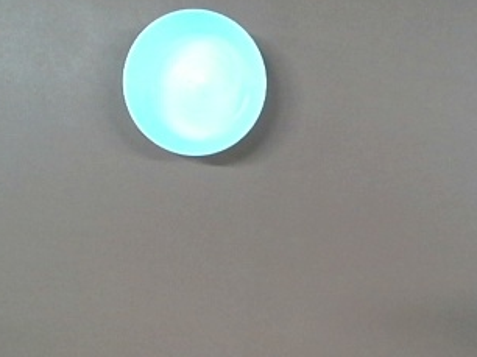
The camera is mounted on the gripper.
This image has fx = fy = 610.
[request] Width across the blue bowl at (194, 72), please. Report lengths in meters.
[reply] 0.121
